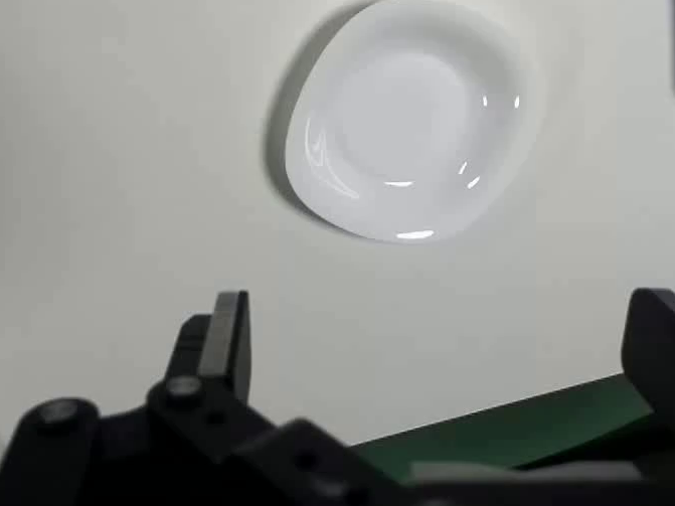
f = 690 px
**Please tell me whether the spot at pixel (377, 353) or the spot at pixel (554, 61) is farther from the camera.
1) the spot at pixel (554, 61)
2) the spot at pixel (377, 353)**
2

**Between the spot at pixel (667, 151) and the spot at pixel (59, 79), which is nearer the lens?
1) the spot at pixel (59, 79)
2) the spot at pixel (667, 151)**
1

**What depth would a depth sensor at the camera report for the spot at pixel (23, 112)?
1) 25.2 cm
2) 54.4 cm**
2

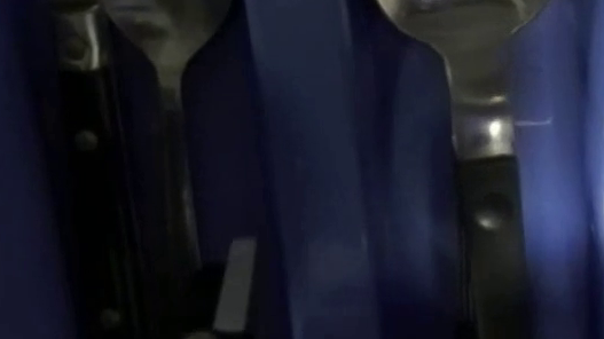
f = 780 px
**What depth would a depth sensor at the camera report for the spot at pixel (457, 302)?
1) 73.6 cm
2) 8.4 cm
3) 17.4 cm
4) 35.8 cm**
3

